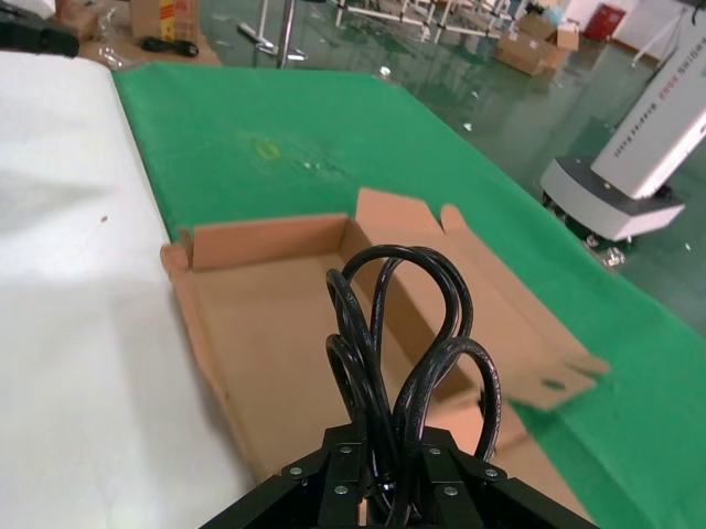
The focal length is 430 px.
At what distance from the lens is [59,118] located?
0.581m

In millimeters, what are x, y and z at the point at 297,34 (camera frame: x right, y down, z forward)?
(-497, -1991, 3675)

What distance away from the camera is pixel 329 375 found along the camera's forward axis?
394mm

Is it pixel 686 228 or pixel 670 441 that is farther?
pixel 686 228

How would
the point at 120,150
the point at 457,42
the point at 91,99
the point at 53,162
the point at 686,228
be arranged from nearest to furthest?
the point at 53,162
the point at 120,150
the point at 91,99
the point at 686,228
the point at 457,42

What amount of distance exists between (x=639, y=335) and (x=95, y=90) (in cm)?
85.6

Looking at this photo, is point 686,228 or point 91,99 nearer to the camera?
point 91,99

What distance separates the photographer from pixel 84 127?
1.907 ft

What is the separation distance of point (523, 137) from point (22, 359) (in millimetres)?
3471

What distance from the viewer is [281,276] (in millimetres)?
465

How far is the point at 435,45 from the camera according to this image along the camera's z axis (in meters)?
4.401

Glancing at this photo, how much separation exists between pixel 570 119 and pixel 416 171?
3.760 metres

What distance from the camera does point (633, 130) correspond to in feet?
6.770

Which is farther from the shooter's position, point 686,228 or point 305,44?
point 305,44

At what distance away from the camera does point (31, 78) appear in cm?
63.2

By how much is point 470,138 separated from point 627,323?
8.792 ft

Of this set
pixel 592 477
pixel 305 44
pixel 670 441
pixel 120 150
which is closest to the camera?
pixel 592 477

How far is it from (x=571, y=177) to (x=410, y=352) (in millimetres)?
2056

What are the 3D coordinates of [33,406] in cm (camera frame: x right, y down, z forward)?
(-24.0, 10.4, 31.9)

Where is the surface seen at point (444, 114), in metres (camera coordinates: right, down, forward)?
(0.662, -1.145, 3.222)

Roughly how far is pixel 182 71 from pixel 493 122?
3026 mm

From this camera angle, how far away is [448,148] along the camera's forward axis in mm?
821

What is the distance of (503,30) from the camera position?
485.7cm
